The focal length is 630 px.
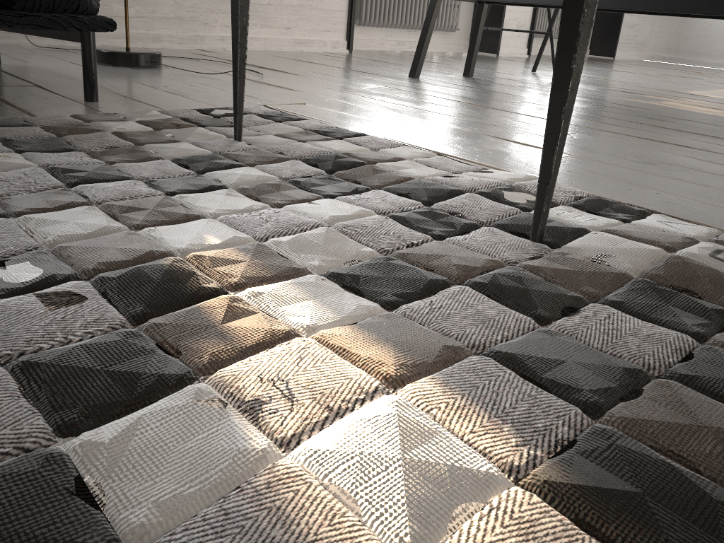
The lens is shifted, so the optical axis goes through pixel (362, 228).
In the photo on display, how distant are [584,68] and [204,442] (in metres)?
5.12

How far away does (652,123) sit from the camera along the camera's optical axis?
2.17 meters

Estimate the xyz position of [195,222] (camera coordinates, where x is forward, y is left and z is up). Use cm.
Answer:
(78, 21, 1)

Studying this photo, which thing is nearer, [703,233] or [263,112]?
[703,233]

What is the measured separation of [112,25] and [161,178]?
80 cm

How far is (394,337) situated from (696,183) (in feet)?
3.47

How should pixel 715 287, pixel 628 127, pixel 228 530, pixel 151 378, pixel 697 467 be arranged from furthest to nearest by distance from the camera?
pixel 628 127, pixel 715 287, pixel 151 378, pixel 697 467, pixel 228 530

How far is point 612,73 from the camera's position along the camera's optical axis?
180 inches

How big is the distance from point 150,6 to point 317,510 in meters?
3.44

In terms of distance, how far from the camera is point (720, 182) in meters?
1.35

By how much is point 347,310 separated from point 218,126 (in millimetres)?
924

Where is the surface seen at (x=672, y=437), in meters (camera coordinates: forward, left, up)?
(0.43, -0.21, -0.14)

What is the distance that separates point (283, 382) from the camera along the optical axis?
46cm

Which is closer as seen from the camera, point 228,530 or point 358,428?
point 228,530

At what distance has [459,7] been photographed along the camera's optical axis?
532 cm

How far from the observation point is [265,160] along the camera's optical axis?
112cm

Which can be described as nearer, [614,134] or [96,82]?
[96,82]

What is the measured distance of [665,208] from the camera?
3.60 ft

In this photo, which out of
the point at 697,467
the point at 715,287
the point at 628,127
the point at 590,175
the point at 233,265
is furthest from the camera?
the point at 628,127

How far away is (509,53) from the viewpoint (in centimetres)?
567

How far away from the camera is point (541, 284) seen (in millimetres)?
674

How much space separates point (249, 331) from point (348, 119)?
4.08 ft

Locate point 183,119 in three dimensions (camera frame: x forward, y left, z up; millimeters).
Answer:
(1422, 406, 249)
